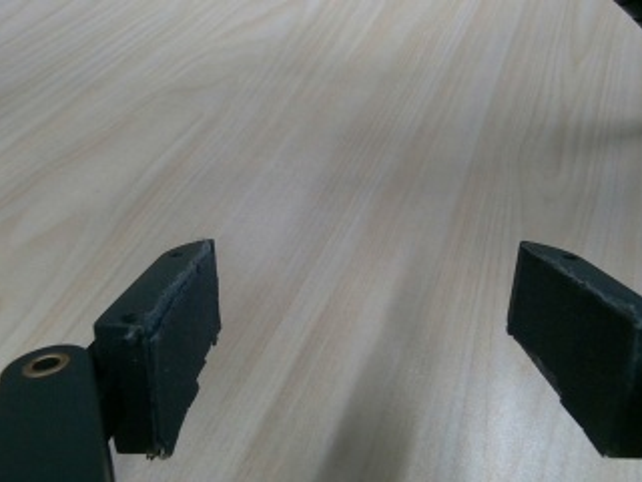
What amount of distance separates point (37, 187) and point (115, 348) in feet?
0.471

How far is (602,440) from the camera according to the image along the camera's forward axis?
0.073 metres

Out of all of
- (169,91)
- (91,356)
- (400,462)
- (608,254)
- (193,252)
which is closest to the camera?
(91,356)

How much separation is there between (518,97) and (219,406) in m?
0.210

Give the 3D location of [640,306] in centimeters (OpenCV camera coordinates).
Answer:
(5.3, 1.1, 7.0)

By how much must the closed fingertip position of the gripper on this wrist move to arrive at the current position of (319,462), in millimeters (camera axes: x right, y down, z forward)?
(-12, 57, 12)

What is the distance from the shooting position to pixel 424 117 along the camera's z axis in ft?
0.708

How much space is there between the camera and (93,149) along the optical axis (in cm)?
19.1

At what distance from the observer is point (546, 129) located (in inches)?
8.50

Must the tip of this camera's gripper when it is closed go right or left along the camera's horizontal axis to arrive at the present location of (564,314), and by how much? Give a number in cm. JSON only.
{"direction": "right", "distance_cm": 3.6}

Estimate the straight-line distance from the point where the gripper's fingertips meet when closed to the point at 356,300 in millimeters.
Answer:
45

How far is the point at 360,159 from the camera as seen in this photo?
19.6cm

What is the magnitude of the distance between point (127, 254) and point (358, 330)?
8.9 cm

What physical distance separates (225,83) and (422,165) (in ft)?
0.354

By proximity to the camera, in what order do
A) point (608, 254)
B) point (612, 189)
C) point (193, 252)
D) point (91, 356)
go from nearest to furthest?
point (91, 356) → point (193, 252) → point (608, 254) → point (612, 189)

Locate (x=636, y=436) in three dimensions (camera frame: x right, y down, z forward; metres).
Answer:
(0.052, 0.032, 0.070)

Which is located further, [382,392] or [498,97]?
[498,97]

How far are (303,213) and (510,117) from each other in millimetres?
123

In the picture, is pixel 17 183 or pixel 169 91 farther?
pixel 169 91

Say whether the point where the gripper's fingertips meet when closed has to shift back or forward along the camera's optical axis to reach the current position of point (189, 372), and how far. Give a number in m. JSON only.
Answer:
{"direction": "back", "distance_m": 0.032}

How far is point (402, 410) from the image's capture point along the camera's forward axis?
13.5 cm

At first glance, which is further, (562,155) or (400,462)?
(562,155)

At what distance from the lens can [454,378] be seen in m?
0.142

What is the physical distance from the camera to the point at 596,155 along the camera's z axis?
0.680 feet

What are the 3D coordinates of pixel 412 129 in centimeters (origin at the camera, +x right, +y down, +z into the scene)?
(4.4, -5.4, 21.0)

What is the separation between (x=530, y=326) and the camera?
0.307ft

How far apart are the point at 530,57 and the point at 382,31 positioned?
89mm
